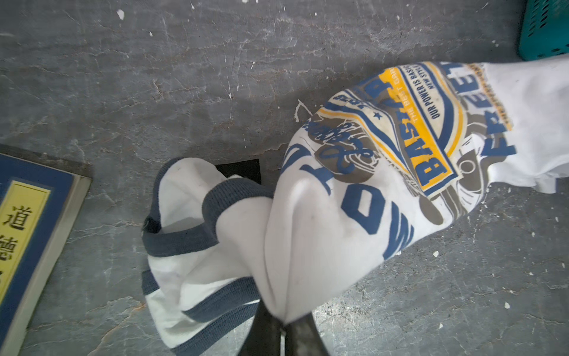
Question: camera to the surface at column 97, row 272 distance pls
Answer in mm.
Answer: approx. 173 millimeters

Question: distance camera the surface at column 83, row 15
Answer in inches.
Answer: approx. 7.8 inches

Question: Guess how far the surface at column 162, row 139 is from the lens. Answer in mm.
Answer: approx. 196 millimeters

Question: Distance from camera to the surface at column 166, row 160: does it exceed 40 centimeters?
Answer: nope

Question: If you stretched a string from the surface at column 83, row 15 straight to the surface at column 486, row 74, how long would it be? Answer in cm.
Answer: approx. 41.6 centimeters

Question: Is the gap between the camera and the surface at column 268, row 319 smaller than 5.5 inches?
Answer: yep

